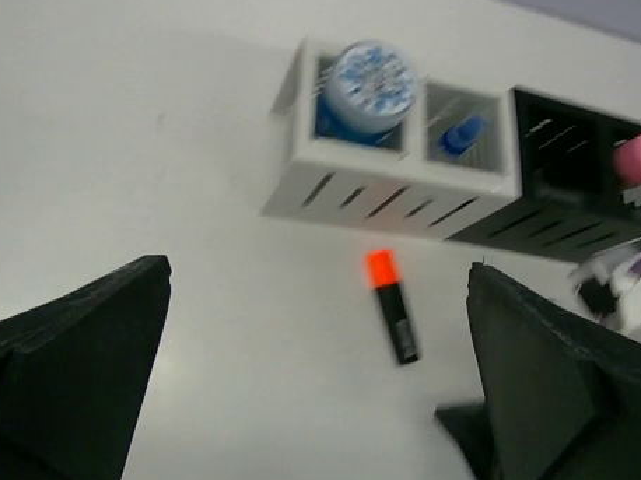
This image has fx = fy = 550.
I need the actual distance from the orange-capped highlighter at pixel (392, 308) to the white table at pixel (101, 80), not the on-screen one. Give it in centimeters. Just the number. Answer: 33.6
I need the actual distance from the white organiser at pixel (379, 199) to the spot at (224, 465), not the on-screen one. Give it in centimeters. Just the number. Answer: 24.3
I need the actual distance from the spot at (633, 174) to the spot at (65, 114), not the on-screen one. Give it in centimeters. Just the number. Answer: 50.8
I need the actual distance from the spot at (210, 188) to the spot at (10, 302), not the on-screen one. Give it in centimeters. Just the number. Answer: 18.2
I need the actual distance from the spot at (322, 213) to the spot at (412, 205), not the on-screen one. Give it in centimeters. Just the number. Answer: 8.1
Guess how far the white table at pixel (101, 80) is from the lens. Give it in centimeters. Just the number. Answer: 49.7
